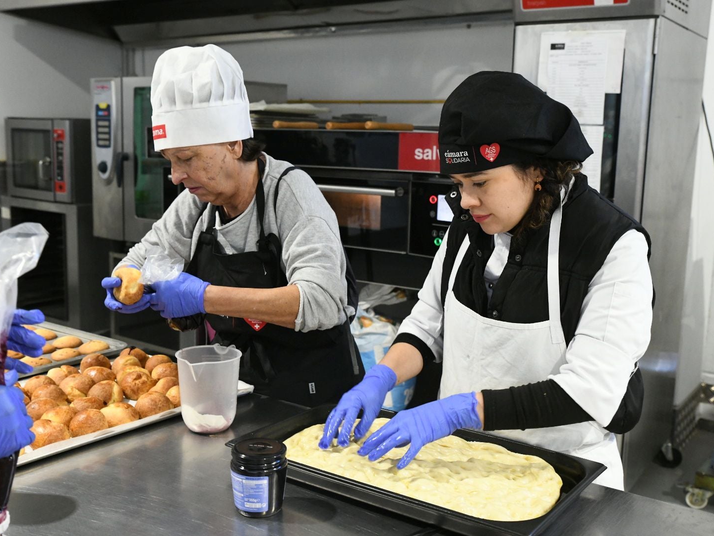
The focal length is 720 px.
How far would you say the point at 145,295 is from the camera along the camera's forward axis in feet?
6.08

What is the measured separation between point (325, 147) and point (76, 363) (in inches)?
54.9

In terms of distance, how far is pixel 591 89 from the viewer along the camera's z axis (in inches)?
98.2

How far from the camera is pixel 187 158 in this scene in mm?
1960

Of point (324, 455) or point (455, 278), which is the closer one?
point (324, 455)

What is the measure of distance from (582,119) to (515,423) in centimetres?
144

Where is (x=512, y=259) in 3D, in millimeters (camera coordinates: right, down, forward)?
(348, -18, 1610)

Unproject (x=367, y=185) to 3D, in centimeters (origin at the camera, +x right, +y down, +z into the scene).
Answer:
(4, -34, 296)

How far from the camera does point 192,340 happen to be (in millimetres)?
3493

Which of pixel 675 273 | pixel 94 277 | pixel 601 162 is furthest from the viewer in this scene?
pixel 94 277

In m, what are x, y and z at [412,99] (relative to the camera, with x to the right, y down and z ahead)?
(0.28, -0.84, 3.58)

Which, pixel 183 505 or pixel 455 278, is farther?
pixel 455 278

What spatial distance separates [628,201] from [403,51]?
154cm

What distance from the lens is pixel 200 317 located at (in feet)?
6.94

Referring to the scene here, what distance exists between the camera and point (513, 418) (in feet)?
4.74

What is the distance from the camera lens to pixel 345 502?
1304 mm

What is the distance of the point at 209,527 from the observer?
3.98 feet

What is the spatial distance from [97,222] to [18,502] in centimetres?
279

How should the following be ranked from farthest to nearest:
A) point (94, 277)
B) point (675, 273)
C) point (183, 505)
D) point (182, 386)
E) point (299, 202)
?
point (94, 277) > point (675, 273) > point (299, 202) > point (182, 386) > point (183, 505)

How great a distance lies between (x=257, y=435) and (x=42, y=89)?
142 inches

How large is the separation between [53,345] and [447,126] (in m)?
1.44

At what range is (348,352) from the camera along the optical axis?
2131 mm

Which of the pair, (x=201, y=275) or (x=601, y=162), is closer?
(x=201, y=275)
